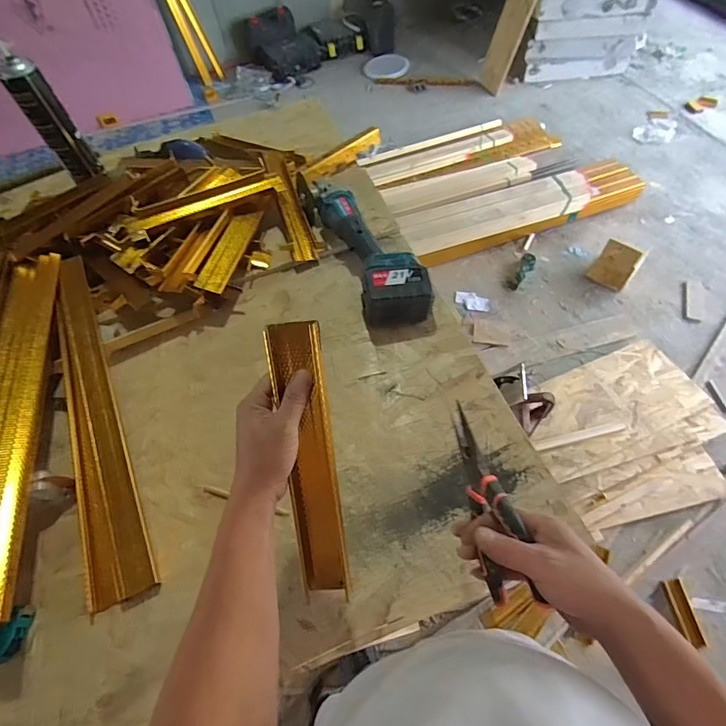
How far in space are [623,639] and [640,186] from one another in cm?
232.0

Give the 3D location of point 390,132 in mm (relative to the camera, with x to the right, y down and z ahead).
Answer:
(148, -1241, 2342)

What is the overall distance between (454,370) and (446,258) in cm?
140.2

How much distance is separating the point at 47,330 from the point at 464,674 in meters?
0.763

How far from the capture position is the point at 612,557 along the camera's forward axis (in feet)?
4.144

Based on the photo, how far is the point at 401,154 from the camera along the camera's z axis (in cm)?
229.5

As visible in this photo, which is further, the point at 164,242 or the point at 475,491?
the point at 164,242

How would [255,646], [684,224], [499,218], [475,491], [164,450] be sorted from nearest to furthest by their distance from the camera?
[255,646], [475,491], [164,450], [499,218], [684,224]

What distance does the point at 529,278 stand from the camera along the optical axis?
187.4 centimetres

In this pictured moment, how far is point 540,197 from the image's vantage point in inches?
74.87

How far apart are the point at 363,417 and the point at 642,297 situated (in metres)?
1.665

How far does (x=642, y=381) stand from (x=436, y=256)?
0.966 m

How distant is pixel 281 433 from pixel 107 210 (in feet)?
2.411

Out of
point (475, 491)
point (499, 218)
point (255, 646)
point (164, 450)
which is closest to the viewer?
point (255, 646)

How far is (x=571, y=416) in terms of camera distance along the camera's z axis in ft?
4.862

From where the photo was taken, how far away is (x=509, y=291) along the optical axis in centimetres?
185.1

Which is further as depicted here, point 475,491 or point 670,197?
point 670,197

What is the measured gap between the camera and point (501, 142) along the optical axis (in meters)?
2.375

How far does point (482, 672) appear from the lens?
312mm

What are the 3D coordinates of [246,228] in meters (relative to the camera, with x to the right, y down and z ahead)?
(-0.224, -0.258, 0.839)

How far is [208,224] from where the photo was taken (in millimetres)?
843

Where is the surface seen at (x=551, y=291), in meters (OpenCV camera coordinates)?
(0.794, -0.303, 1.835)

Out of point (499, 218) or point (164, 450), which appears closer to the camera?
point (164, 450)
